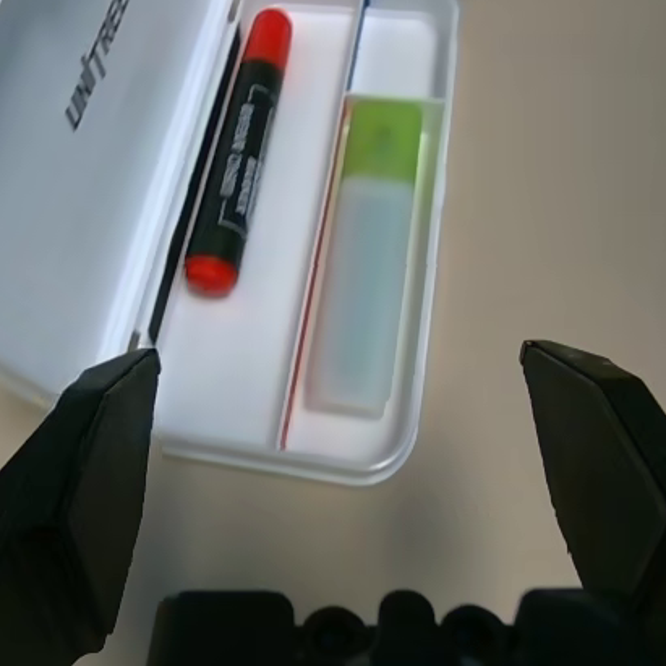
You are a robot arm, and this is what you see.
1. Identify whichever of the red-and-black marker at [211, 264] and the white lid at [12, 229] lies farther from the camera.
Of the two, the red-and-black marker at [211, 264] and the white lid at [12, 229], the farther is the red-and-black marker.
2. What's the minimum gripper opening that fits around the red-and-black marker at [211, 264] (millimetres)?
The breadth of the red-and-black marker at [211, 264] is about 15 mm.
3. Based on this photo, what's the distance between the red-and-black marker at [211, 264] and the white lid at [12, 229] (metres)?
Going straight from the red-and-black marker at [211, 264] to the white lid at [12, 229] covers 0.064 m.
